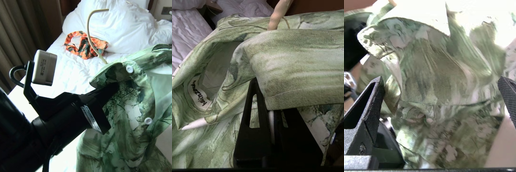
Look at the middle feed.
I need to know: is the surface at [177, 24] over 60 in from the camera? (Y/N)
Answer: N
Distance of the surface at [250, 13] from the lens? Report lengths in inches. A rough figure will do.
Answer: About 63 in
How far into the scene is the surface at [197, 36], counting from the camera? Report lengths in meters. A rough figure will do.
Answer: About 0.82 m
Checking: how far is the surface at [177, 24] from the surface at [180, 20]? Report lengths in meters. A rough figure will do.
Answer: About 0.05 m
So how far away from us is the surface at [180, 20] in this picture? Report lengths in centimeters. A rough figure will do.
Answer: About 83 cm
